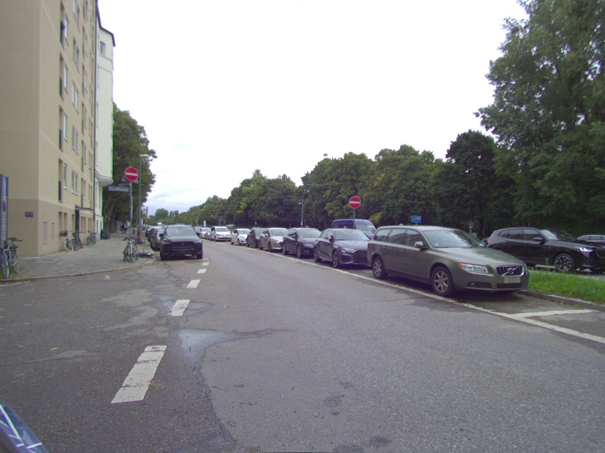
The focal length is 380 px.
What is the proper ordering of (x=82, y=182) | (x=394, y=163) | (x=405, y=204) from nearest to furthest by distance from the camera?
(x=82, y=182) < (x=405, y=204) < (x=394, y=163)

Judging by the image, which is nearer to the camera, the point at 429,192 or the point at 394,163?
the point at 429,192

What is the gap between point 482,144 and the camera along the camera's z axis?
49.6 m

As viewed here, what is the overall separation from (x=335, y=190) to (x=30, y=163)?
64576mm

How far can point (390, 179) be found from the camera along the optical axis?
6972 cm

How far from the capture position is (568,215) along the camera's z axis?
127 ft

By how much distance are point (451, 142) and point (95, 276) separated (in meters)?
50.5

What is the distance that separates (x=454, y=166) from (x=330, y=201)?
1248 inches

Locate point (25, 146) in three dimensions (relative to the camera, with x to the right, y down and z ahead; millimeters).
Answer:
(-11764, -3315, 16027)

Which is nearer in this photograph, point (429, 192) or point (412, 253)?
point (412, 253)

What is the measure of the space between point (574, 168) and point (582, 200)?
4320 mm

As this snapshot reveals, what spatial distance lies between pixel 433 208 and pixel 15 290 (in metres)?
56.9

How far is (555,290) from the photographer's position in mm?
7540

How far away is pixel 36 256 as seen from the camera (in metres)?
14.9

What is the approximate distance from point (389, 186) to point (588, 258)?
56.5 m

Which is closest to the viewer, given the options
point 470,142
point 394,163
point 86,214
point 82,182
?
point 82,182

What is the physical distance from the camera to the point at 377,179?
7028cm

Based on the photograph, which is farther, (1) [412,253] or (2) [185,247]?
(2) [185,247]

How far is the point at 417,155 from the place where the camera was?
7418 centimetres

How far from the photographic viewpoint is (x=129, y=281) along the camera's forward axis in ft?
30.7

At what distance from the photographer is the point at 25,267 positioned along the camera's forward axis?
12.2 meters

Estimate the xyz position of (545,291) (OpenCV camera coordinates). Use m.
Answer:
(4.93, 1.28, 7.64)

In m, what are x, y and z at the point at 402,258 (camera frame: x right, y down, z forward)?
(2.51, 0.79, 9.49)
